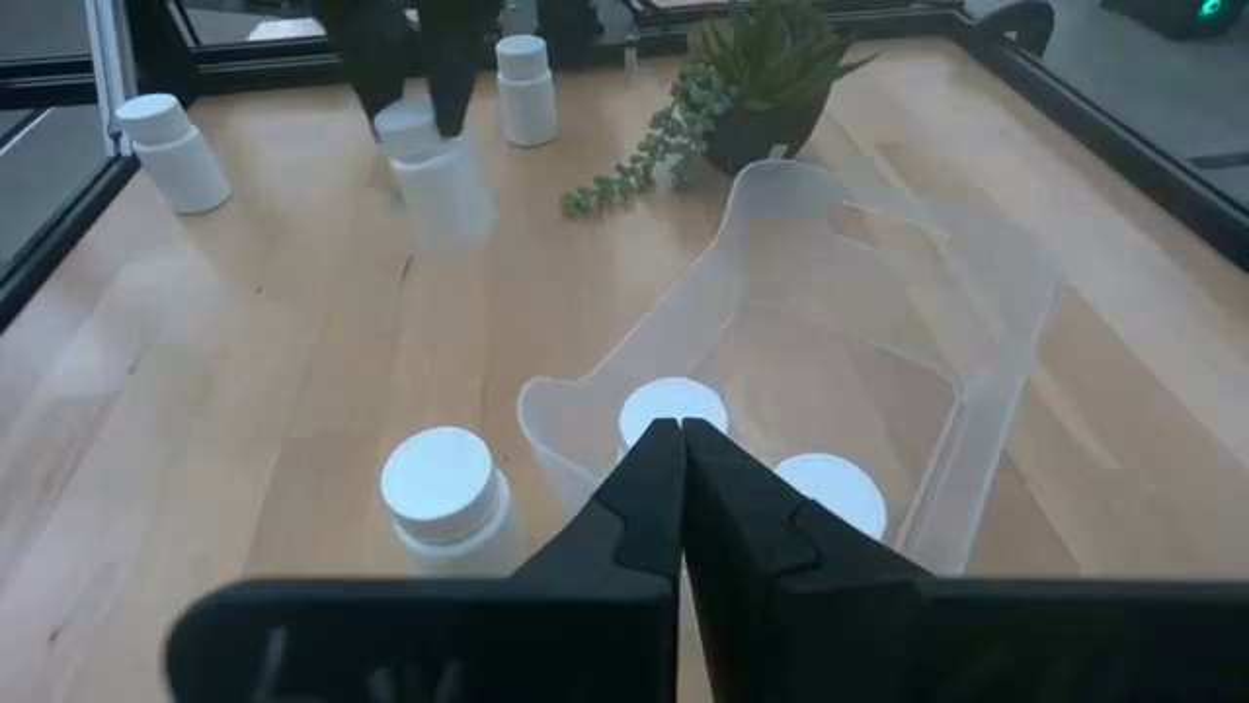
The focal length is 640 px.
If the camera moved only as far as the bottle @ (x=170, y=147) is away, would it still fall short of the cap @ (x=440, y=481)?
1. no 2. yes
Answer:
1
If this photo were printed on clear film and viewed from the back, would the bottle @ (x=170, y=147) be on the left or right of the cap @ (x=440, y=481)?
1. right 2. left
Answer:
1
In the camera's image, would moving the bottle @ (x=170, y=147) straight to the left head it toward the cap @ (x=440, y=481)?
1. no 2. yes
Answer:
1
